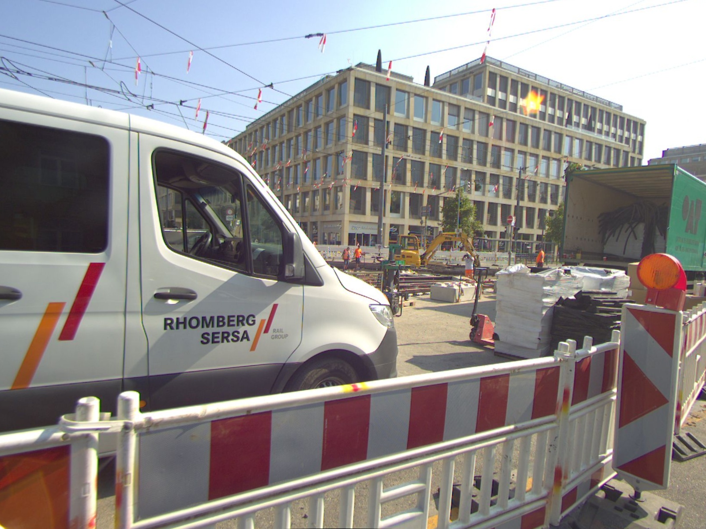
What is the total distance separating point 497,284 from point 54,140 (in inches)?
227

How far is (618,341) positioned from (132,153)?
317cm

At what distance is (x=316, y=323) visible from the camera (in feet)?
10.4

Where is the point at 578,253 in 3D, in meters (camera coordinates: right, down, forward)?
(7.06, -0.33, 13.87)

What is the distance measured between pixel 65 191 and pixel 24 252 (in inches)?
14.2

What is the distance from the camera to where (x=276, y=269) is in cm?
301

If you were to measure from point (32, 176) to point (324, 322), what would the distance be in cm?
196

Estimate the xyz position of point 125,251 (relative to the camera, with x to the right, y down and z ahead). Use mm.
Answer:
(-1296, -70, 2438)

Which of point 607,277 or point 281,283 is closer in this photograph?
point 281,283

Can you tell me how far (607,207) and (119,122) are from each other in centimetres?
1628

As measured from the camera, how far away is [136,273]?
248 centimetres

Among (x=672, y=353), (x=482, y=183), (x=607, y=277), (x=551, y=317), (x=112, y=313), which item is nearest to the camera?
(x=112, y=313)

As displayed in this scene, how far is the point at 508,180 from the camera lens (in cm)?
6191

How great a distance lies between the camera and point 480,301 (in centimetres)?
1230

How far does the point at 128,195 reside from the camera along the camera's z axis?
246 centimetres

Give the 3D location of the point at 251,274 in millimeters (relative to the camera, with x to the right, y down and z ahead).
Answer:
(-688, 64, 2909)

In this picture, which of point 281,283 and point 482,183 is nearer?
point 281,283

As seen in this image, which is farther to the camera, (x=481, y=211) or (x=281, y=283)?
(x=481, y=211)

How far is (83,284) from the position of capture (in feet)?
7.61

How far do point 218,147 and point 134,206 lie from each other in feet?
2.15

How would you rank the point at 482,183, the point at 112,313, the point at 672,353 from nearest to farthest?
the point at 112,313 < the point at 672,353 < the point at 482,183

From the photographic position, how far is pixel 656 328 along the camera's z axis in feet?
8.46

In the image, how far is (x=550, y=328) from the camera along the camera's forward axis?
6058 mm
